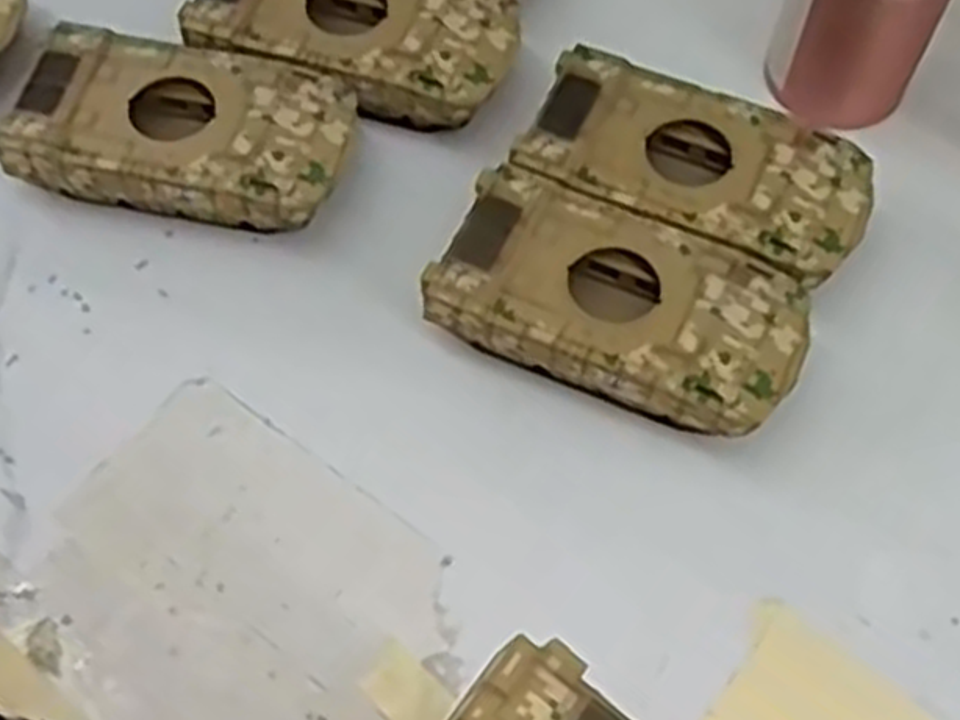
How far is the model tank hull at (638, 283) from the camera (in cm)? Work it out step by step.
Edges: (451, 239), (798, 377)
Real size ≈ 10.2 cm
Size in pixels = √((798 − 451)² + (377 − 239)²) = 373 px
Focal length ≈ 1160 px
Depth = focal length × real size ÷ size in pixels = 1160 × 10.2 ÷ 373 = 31.7 cm
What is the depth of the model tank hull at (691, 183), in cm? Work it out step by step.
Edges: (548, 94), (865, 231)
Real size ≈ 10.0 cm
Size in pixels = √((865 − 548)² + (231 − 94)²) = 345 px
Depth = focal length × real size ÷ size in pixels = 1160 × 10.0 ÷ 345 = 33.6 cm
